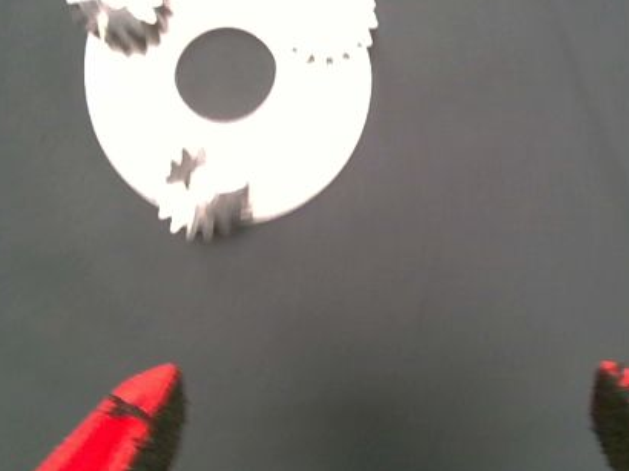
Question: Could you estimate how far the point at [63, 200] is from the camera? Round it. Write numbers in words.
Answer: thirty centimetres

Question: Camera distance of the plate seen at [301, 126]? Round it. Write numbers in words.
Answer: twenty-eight centimetres

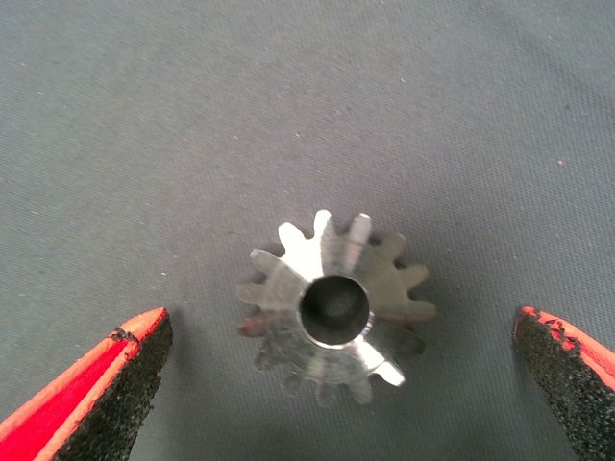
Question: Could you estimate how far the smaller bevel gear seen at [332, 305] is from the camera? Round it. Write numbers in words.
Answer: nine centimetres

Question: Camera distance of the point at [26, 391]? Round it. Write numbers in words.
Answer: ten centimetres

